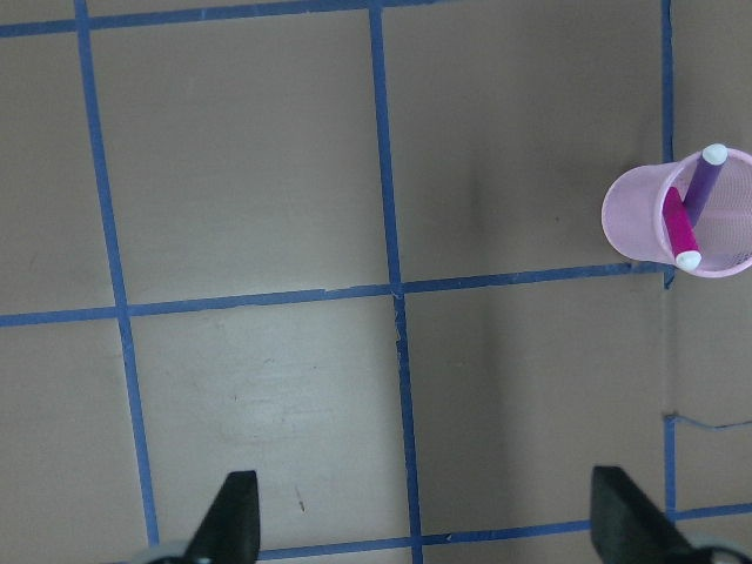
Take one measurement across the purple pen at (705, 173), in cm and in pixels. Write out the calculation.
True size ≈ 5.1 cm
Opposite edges: (687, 213), (719, 144)
Size in the image = sqrt((719 - 687)^2 + (213 - 144)^2) = 76 px
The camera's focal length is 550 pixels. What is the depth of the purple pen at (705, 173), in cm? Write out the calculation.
Depth = focal length * true size / size in the image = 550 * 5.1 / 76 = 36.9 cm
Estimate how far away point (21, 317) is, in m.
0.477
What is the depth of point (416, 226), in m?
0.473
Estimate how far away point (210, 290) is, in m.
0.478
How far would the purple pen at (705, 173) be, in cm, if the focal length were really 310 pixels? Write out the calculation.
Depth = focal length * true size / size in the image = 310 * 5.1 / 76 = 20.8 cm
